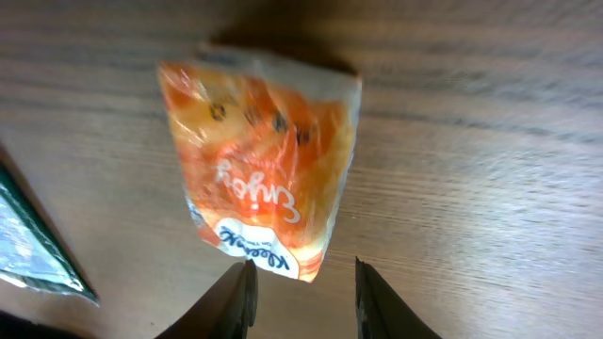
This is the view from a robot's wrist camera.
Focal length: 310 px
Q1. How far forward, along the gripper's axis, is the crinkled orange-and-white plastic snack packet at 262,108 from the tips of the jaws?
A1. Roughly 6 mm ahead of the tips.

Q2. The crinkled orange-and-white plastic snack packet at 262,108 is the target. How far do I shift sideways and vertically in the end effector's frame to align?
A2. The gripper should go 9 mm to the left and 52 mm up.

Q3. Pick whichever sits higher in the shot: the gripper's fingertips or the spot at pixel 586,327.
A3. In the shot, the gripper's fingertips appear higher than the spot at pixel 586,327.

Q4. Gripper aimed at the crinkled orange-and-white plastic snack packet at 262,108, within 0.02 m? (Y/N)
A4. N

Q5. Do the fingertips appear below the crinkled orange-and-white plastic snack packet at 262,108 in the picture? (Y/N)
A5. Y.

